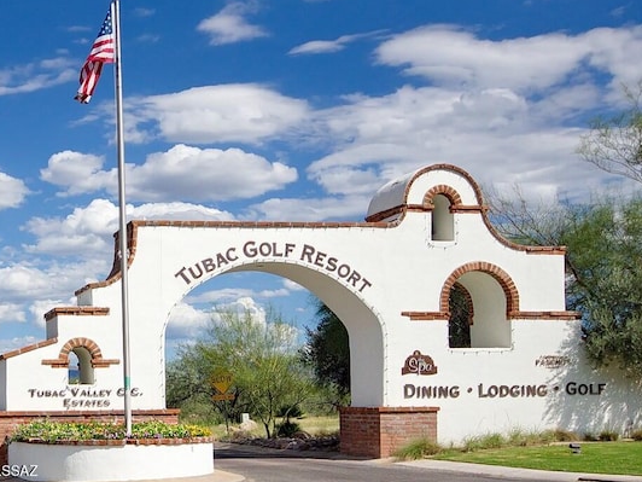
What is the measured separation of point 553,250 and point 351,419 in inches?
290

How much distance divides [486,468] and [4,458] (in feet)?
36.5

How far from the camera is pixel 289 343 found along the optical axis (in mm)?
45263

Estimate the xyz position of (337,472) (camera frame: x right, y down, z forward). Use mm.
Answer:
(358, 5099, 24661)

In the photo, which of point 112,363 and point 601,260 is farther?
point 601,260

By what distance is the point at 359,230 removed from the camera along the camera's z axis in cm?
3010

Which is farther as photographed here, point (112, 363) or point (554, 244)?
point (554, 244)

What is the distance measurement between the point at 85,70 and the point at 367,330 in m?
11.4

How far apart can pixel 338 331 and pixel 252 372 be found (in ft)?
20.4

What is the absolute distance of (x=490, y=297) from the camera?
3205cm

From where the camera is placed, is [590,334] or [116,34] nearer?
[116,34]

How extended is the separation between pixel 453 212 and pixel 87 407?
1105cm

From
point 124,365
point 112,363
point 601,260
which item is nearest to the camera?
point 124,365

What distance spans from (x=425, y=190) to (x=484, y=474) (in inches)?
358

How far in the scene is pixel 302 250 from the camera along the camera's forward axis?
29.5m

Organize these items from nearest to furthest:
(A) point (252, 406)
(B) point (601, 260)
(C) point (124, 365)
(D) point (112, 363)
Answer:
(C) point (124, 365), (D) point (112, 363), (B) point (601, 260), (A) point (252, 406)

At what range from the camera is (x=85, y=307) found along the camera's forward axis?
2723 centimetres

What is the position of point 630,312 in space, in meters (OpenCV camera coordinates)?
(8.54, 1.96, 30.92)

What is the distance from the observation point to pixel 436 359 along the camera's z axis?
30175 mm

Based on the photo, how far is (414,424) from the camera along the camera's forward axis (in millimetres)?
29493

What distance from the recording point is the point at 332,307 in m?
32.1

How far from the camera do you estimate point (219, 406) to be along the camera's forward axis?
5052cm

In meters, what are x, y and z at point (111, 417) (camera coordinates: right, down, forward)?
(-5.12, 4.31, 27.38)
